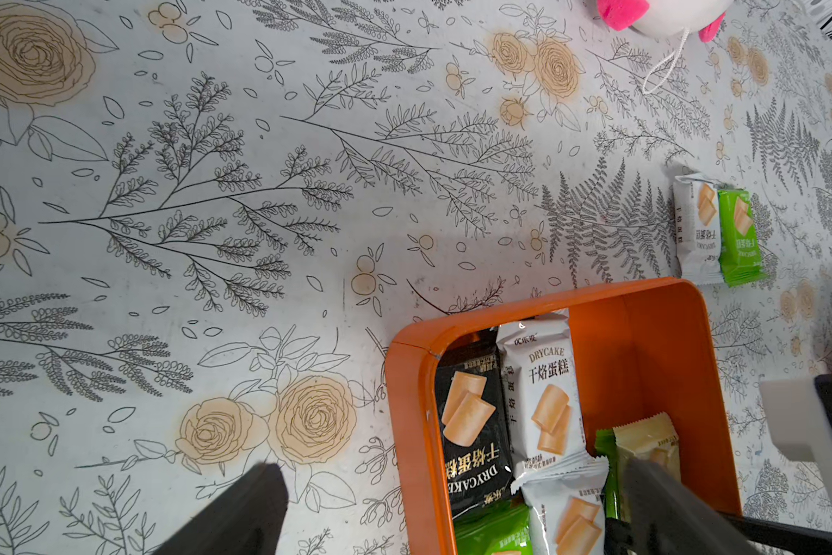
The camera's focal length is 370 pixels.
fingertips to the white packet located at (565,490), forward component along the gripper's pointing direction only? Answer in mm. Format: JSON
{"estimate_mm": 62}
In the wrist camera image, what side-to-side and up-down translation aligns the tool tip with the white packet located at (565,490)? Answer in mm. Format: JSON Positive means right and up.
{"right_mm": 63, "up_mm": -98}
Is the gripper's aim off the black packet located at (478,467) by no more than 40 millimetres? Format: JSON
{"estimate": false}
How far does the camera sit from the black packet located at (478,467)? Answer in mm. Format: JSON
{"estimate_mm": 175}
